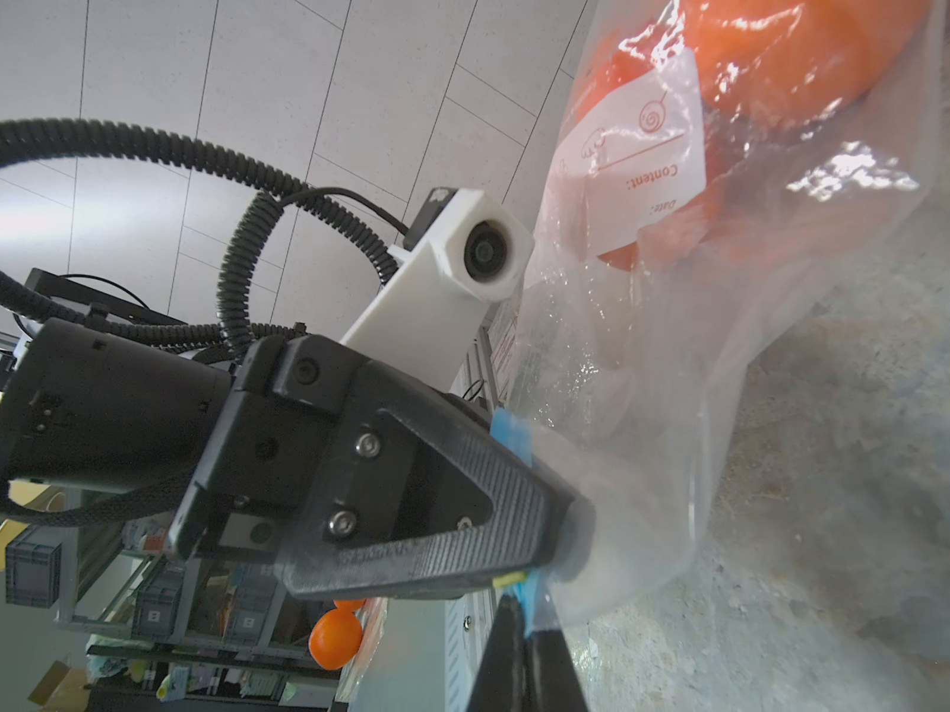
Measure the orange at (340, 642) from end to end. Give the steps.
Physical span ≈ 7.5 cm
Edges: (318, 620), (353, 656)
Apparent span = √((353 − 318)² + (656 − 620)²) = 50 px
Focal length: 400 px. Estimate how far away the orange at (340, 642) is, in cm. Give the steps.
Depth = focal length × physical span / apparent span = 400 × 7.5 / 50 = 60.0 cm
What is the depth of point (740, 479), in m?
0.15
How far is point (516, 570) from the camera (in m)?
0.08
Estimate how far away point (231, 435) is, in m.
0.12
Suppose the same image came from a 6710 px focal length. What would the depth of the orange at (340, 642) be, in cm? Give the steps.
Depth = focal length × physical span / apparent span = 6710 × 7.5 / 50 = 1006.5 cm
